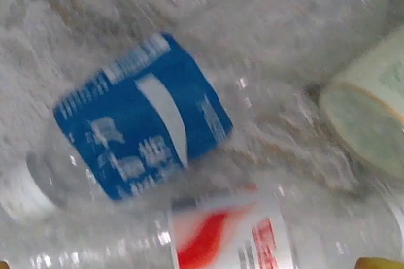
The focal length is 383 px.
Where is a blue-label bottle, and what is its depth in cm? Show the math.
Pixel: (142, 114)
Opposite edges: (158, 33), (221, 143)
Apparent size = √((221 − 158)² + (143 − 33)²) = 127 px
Real size ≈ 6.0 cm
Depth = focal length × real size ÷ apparent size = 383 × 6.0 ÷ 127 = 18.1 cm
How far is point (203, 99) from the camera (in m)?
0.170
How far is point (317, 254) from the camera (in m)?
0.158
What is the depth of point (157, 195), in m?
0.223
